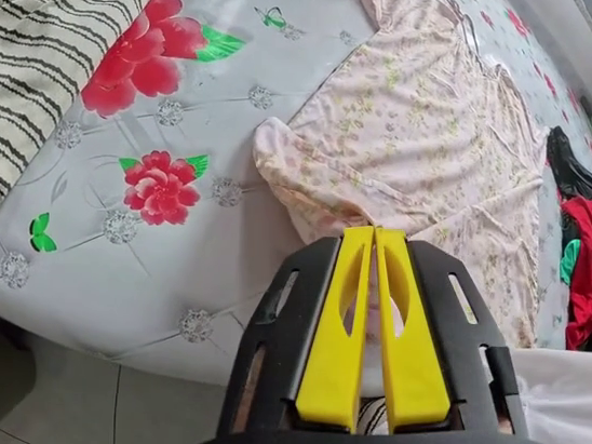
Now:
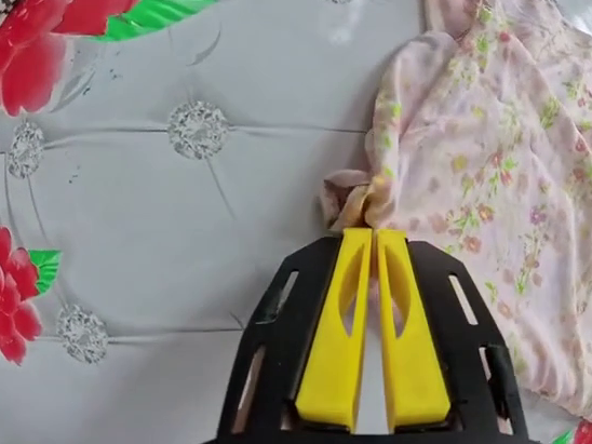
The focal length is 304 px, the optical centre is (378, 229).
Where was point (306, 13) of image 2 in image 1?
[285, 46]
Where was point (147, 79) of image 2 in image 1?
[231, 78]
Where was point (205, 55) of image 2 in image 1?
[253, 68]
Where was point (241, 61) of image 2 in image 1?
[268, 69]
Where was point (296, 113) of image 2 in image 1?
[297, 88]
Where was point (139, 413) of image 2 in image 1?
[263, 226]
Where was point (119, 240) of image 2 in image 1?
[240, 144]
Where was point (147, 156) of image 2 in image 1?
[243, 109]
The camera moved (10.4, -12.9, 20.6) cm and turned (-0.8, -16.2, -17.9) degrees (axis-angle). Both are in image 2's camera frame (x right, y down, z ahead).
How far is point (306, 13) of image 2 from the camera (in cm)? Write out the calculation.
In image 1: (285, 46)
Lens distortion: too large to triangulate
Depth by eye ≈ 16.0 cm
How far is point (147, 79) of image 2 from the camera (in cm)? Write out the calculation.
In image 1: (231, 78)
Lens distortion: too large to triangulate
Depth by eye ≈ 12.3 cm
